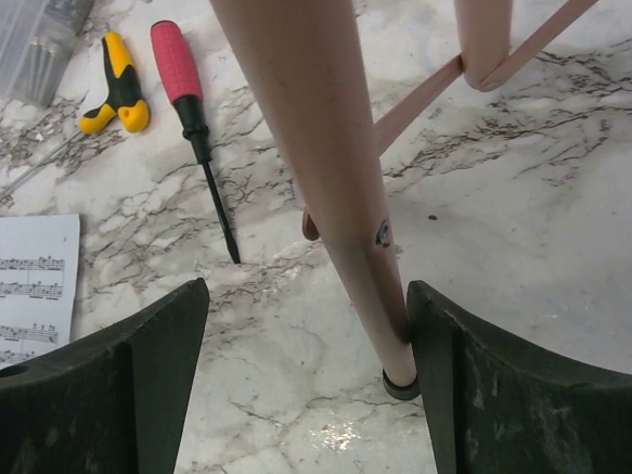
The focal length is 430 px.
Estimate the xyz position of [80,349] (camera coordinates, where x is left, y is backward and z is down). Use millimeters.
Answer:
(50, -90, 24)

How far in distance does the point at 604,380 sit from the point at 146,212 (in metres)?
0.275

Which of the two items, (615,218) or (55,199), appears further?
(55,199)

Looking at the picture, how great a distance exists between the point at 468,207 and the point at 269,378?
142mm

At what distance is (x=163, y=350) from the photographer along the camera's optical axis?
111mm

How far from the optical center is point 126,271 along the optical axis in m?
0.288

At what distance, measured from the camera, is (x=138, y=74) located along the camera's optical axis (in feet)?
0.982

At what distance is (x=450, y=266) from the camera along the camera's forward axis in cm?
20.9

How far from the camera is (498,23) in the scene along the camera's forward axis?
158 mm

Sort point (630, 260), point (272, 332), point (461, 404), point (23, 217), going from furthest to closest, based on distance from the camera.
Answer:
1. point (23, 217)
2. point (272, 332)
3. point (630, 260)
4. point (461, 404)

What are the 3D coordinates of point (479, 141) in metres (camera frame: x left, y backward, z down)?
(-0.081, -0.209, -0.047)

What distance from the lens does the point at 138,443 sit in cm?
9.7

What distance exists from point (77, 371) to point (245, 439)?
19.0 centimetres

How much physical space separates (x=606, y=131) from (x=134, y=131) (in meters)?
0.274

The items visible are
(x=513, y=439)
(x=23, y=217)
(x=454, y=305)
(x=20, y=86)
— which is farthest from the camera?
(x=23, y=217)

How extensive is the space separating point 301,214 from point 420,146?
7.4cm

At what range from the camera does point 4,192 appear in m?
0.345

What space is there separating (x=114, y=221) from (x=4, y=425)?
0.857ft

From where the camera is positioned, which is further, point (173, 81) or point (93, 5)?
point (93, 5)

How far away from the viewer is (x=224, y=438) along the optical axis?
0.249 metres

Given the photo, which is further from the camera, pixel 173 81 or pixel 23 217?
pixel 23 217

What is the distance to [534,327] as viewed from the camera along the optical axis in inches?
7.57

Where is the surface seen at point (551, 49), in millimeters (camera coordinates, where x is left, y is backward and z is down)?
(-113, -200, -90)
